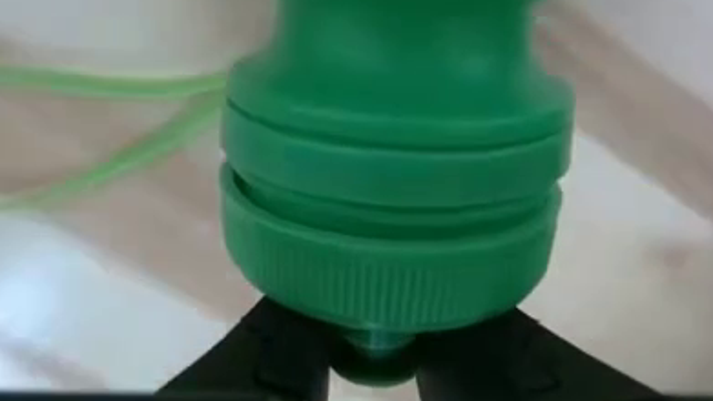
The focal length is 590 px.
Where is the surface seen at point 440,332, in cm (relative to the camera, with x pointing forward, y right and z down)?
(8.4, 1.1, 1.8)

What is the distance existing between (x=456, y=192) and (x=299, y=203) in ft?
0.063

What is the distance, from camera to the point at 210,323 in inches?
6.17

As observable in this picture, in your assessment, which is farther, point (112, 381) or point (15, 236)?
point (112, 381)

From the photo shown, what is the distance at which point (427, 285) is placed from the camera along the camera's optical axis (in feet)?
0.241

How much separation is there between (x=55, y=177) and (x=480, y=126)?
0.353ft

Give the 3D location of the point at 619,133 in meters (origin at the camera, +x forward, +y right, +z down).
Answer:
(0.139, 0.060, -0.015)

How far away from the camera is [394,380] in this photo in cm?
9.0

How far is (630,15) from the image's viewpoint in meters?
0.127

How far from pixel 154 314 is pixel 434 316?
0.334 ft

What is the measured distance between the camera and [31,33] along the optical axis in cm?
12.1

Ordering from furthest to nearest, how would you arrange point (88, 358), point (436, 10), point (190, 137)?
point (88, 358)
point (190, 137)
point (436, 10)

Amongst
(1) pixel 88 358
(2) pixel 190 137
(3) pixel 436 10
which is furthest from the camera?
(1) pixel 88 358

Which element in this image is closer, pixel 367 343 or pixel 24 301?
pixel 367 343

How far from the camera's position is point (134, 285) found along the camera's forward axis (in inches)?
5.89

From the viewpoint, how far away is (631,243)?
0.499 feet

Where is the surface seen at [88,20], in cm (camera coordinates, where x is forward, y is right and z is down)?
(12.0, -5.7, -3.8)

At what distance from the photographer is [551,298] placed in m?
0.158

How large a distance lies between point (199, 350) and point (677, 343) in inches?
5.07

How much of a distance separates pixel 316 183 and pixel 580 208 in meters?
0.095

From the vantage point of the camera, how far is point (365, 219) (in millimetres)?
72

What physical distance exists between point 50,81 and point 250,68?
0.232ft

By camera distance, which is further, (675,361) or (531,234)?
(675,361)
